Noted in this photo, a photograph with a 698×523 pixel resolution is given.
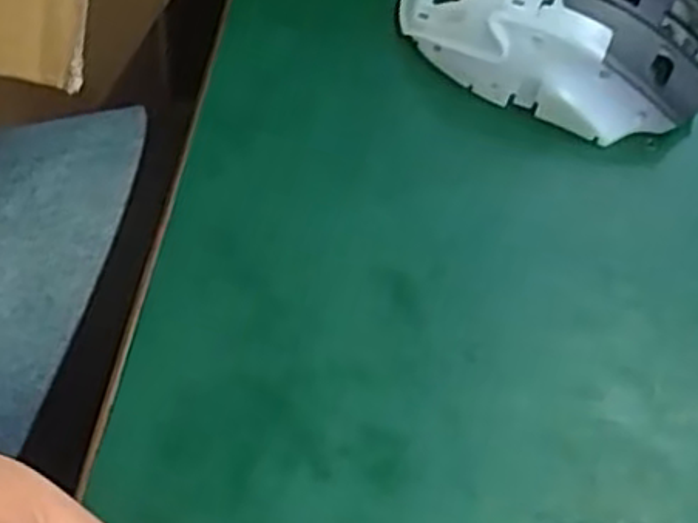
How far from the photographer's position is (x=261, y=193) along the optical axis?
355 mm

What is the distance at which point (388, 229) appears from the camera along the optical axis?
1.151 feet

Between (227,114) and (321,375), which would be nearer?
(321,375)

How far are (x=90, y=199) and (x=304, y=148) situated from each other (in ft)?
0.369

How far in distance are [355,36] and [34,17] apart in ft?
0.413

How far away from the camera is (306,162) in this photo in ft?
1.186

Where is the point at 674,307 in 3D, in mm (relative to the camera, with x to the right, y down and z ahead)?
(108, 16, 340)

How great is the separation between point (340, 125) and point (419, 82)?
0.118 feet

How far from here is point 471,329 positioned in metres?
0.332

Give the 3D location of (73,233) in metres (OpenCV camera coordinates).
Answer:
(-0.120, -0.012, 0.414)

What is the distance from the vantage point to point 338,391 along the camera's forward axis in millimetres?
317

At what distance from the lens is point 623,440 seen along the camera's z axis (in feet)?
1.045

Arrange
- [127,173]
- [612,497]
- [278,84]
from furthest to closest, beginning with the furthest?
1. [127,173]
2. [278,84]
3. [612,497]

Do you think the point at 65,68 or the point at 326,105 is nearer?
the point at 65,68

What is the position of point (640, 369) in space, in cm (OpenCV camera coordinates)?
(9.4, 3.6, 33.0)

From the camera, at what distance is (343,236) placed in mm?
348

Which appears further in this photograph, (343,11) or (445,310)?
(343,11)

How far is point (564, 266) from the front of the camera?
346 mm

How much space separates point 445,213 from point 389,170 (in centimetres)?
2.6

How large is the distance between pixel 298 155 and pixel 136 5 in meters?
0.214

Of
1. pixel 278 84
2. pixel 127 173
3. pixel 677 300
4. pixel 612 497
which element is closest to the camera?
pixel 612 497

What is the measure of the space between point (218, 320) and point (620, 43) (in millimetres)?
169

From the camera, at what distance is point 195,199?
35.4cm
